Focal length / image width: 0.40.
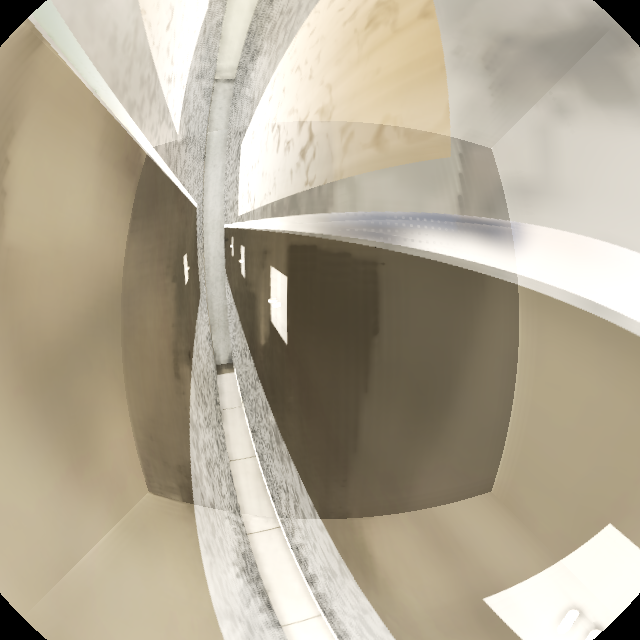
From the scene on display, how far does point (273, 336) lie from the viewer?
350mm

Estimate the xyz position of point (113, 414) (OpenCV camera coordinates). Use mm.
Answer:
(-140, 64, 124)

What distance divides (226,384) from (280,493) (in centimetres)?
144.4

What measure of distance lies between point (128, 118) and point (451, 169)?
0.840 feet

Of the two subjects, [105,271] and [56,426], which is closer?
[56,426]

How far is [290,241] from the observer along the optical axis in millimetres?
234

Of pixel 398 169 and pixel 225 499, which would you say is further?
pixel 225 499

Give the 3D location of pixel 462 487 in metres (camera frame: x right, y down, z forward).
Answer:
(0.055, 0.065, 0.073)

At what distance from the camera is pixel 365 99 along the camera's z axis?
97 millimetres

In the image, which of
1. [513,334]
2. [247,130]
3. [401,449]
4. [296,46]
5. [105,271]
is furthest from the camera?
[247,130]

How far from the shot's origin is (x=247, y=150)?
19.02 inches

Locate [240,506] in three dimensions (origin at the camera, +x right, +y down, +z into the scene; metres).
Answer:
(-0.381, 0.894, 0.945)

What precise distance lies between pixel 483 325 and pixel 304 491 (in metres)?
0.36

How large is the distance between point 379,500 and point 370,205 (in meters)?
0.17

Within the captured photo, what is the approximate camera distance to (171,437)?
0.26 metres

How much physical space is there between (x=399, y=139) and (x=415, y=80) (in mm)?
30

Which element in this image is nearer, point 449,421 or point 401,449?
point 449,421

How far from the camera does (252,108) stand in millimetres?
423

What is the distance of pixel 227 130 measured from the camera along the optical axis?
1.48 metres

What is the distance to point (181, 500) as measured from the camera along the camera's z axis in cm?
20.9

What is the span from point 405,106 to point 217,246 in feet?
6.48

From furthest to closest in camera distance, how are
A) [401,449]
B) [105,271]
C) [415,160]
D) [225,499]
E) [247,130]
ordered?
[225,499] > [247,130] > [105,271] > [401,449] > [415,160]

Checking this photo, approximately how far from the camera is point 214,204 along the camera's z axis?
167.5 cm
